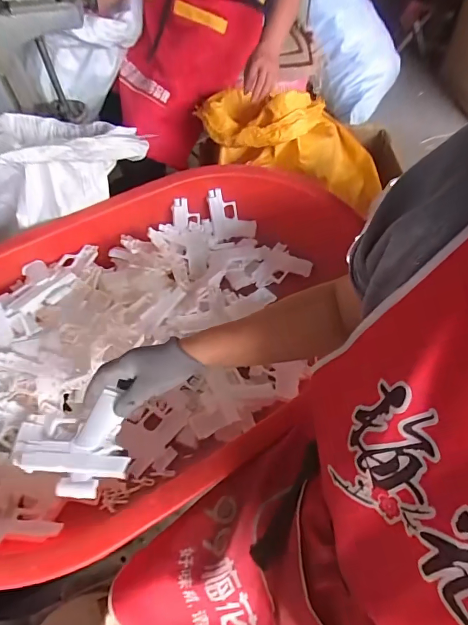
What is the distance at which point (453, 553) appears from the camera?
0.21 m

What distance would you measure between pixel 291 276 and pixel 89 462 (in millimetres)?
596

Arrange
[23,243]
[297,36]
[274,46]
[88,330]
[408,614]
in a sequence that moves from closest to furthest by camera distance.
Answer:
[408,614], [88,330], [23,243], [274,46], [297,36]

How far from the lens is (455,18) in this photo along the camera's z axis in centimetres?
191.3

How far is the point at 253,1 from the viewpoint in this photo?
1.06 metres

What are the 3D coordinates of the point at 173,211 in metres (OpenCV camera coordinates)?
(-0.136, -0.228, 0.896)

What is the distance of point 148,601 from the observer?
49.2 cm

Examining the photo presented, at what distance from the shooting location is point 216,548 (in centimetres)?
50.4

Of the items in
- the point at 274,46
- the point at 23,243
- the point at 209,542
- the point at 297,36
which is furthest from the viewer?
the point at 297,36

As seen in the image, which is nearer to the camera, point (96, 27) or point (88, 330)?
point (88, 330)

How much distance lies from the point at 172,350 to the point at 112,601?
0.34 metres

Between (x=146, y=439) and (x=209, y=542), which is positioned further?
(x=146, y=439)

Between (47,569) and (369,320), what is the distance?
1.526ft

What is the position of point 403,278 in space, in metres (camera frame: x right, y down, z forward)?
(0.113, -0.023, 0.265)

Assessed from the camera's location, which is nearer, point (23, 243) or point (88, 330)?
point (88, 330)

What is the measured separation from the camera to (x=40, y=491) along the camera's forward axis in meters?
0.63

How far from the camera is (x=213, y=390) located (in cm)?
69.8

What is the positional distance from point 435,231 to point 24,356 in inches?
25.92

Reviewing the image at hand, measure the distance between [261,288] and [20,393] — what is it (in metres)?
0.52

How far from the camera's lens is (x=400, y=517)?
25.1cm

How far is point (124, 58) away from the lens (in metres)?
1.12

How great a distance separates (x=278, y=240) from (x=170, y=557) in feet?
2.23

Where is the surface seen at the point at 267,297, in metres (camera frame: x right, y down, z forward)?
(0.075, -0.035, 0.888)
